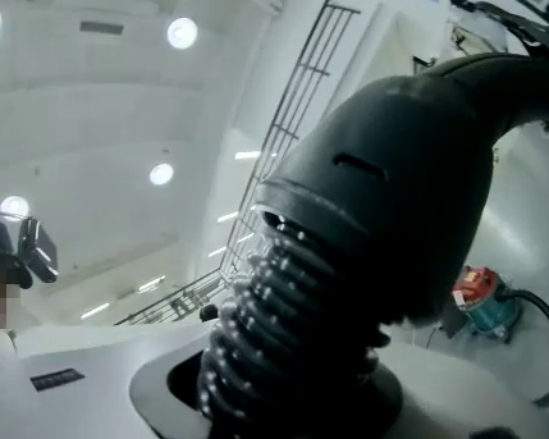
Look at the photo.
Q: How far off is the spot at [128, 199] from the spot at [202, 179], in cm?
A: They're about 214 centimetres apart.
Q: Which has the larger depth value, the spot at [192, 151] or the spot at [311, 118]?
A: It's the spot at [192, 151].
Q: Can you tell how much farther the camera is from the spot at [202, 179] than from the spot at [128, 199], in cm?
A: Depth difference is 99 centimetres.
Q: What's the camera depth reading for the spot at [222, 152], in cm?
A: About 482 centimetres from the camera.
